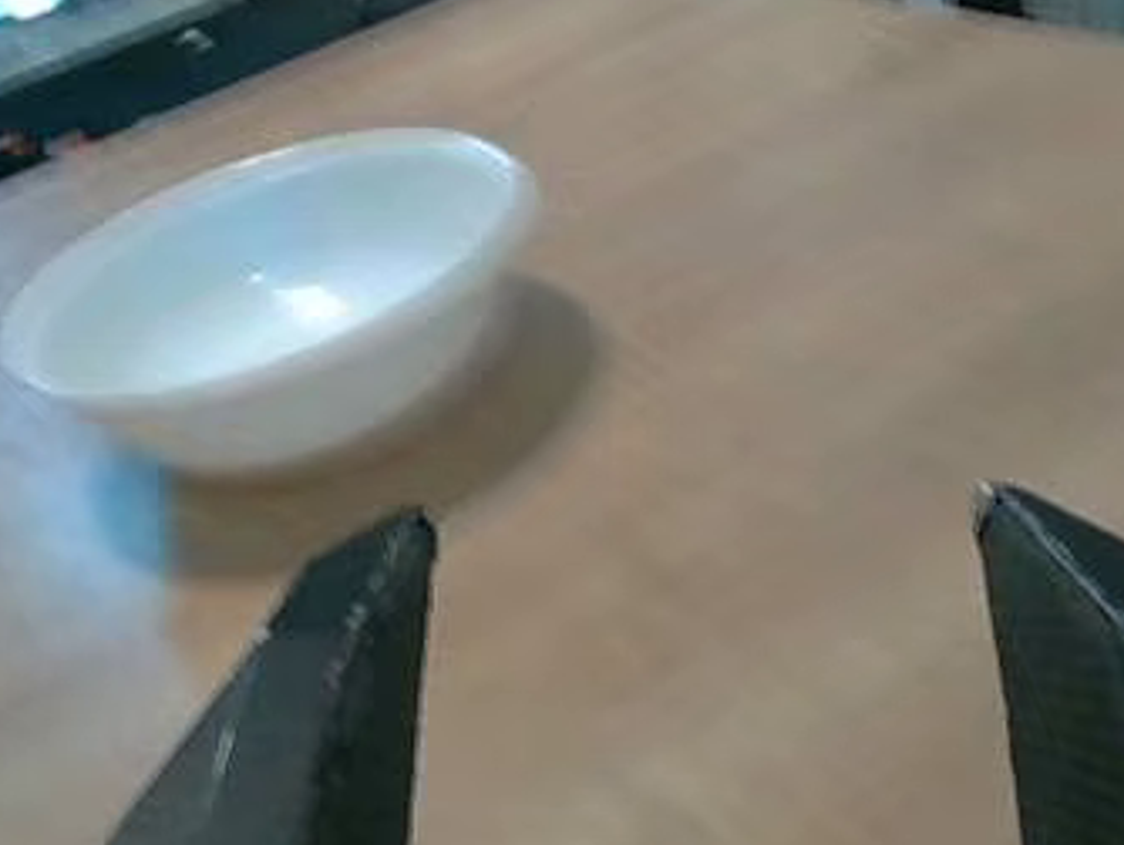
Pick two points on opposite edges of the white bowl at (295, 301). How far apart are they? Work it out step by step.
True size ≈ 13.4 cm
Edge pixels: (50, 396), (533, 210)
Apparent size = sqrt((533 - 50)^2 + (396 - 210)^2) = 518 px
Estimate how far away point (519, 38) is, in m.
0.676
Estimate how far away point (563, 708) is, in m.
0.263
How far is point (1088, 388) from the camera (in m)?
0.310
